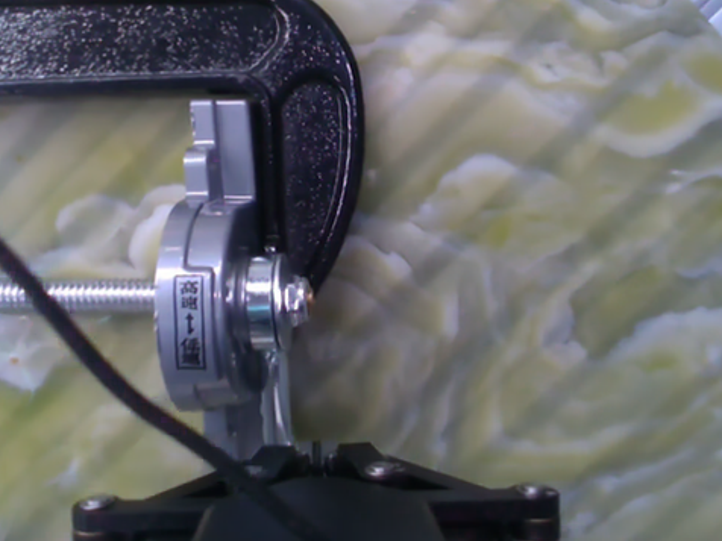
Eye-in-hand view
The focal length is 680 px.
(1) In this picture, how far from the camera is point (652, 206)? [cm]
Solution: 29.5cm
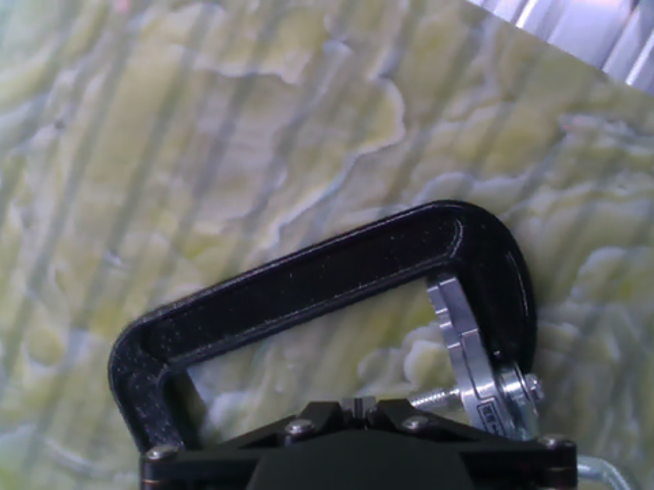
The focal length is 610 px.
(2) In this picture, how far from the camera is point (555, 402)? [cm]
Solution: 42.3cm
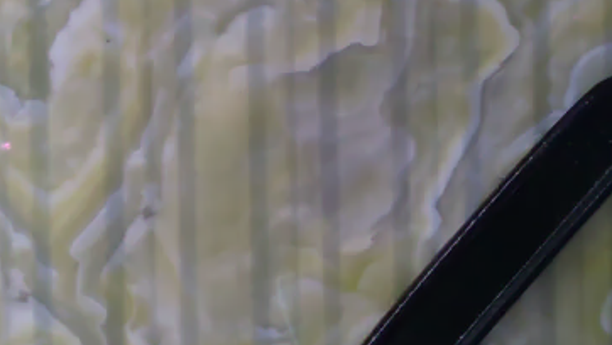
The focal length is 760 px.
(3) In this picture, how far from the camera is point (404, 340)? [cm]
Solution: 41.2cm
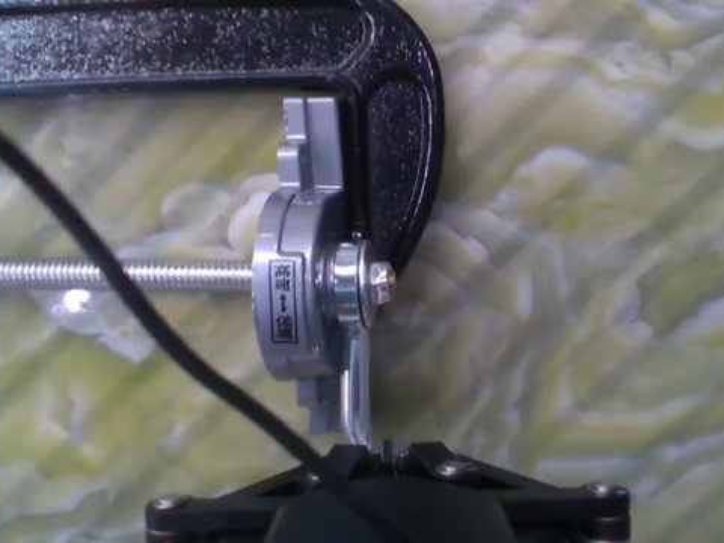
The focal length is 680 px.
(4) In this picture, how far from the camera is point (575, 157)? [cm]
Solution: 30.1cm
